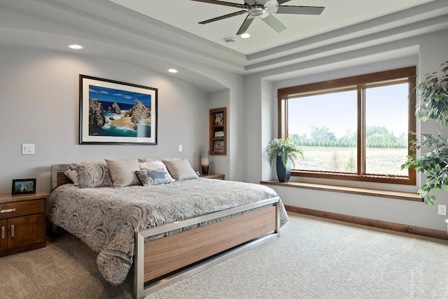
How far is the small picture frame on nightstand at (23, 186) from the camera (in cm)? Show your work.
Edge pixels: (11, 187), (36, 186)
Real size ~ 28.8 cm
Apparent size = sqrt((36 - 11)**2 + (187 - 186)**2) = 25 px
Focal length ~ 280 px
Distance from the camera = focal length * real size / apparent size = 280 * 28.8 / 25 = 322.6 cm
